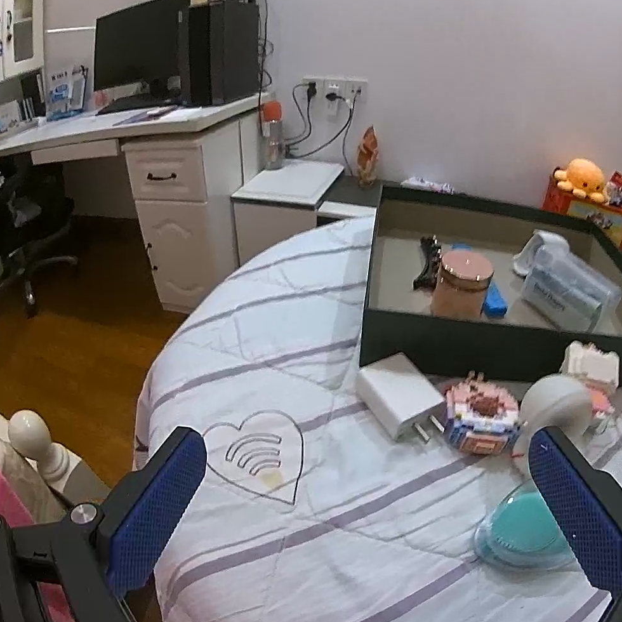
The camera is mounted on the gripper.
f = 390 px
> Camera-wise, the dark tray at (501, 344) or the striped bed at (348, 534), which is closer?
Should be the striped bed.
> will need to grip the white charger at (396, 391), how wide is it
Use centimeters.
4.3 centimeters
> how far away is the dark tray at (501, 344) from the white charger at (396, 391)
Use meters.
Somewhere around 0.082 meters.
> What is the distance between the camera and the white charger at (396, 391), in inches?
Roughly 9.7 inches.
